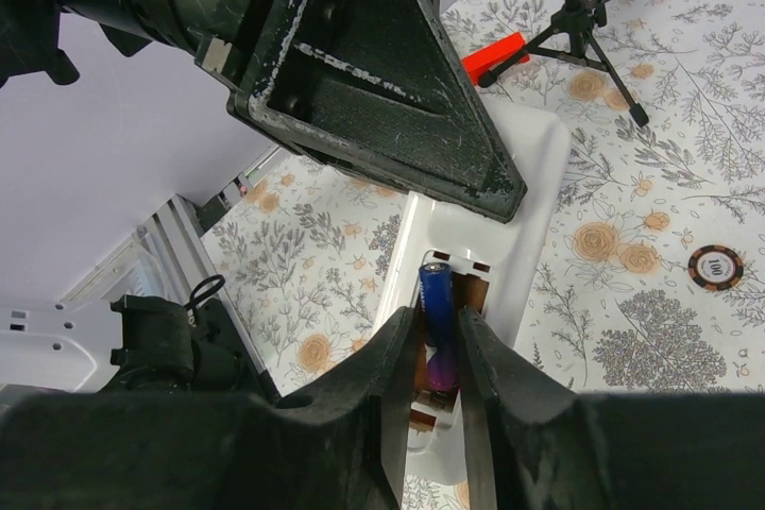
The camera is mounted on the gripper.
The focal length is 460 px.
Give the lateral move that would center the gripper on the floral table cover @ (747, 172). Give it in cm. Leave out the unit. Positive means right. 27.0
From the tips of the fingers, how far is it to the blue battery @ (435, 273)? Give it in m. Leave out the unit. 0.017
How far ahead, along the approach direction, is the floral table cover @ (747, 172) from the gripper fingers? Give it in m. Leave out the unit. 0.231
